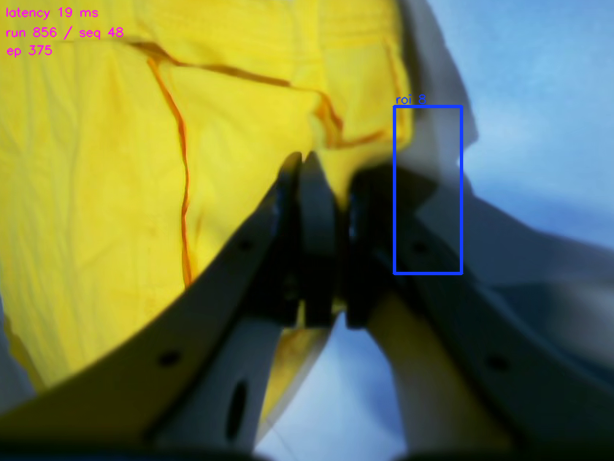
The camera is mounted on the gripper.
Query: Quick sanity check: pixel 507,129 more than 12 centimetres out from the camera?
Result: no
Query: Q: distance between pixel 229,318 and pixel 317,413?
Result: 10.2 centimetres
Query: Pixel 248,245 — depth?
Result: 8.7 centimetres
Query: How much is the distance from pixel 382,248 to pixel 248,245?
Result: 2.9 centimetres
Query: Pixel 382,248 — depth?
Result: 8.5 centimetres
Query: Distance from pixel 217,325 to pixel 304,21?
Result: 8.9 centimetres
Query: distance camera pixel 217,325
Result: 6.6 centimetres
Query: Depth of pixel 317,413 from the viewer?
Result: 15.2 centimetres
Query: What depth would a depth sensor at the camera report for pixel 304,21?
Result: 11.3 centimetres
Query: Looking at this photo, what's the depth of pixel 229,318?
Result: 6.8 centimetres
